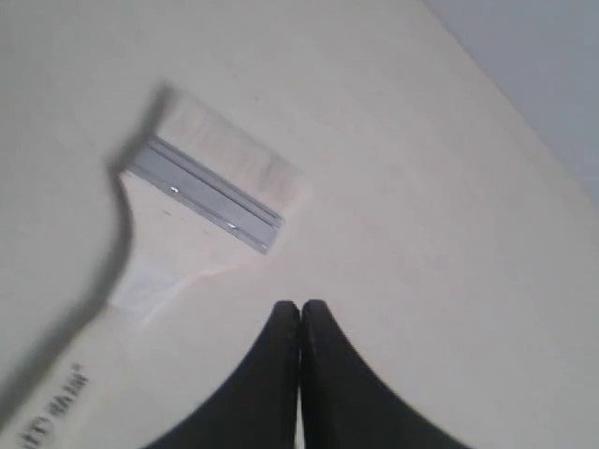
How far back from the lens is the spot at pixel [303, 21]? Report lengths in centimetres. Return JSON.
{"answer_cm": 37.2}
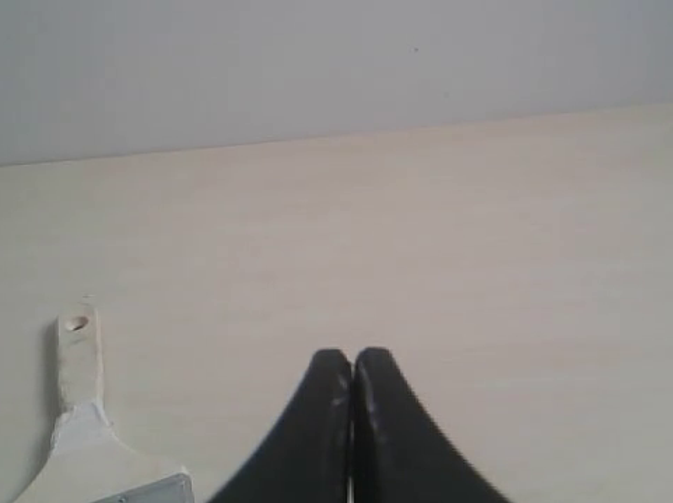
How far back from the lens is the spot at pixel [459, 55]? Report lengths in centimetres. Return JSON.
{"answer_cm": 64.7}
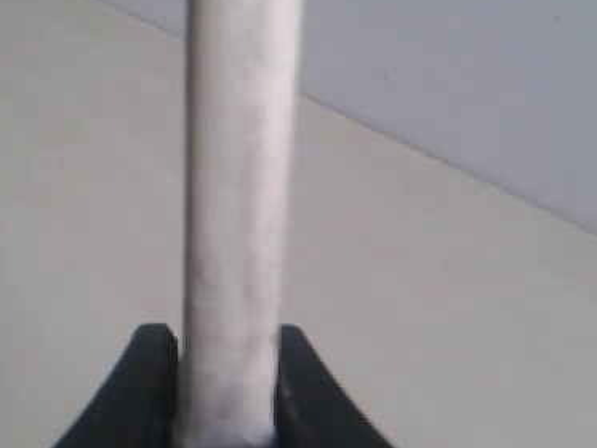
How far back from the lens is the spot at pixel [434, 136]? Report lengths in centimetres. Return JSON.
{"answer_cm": 51.2}
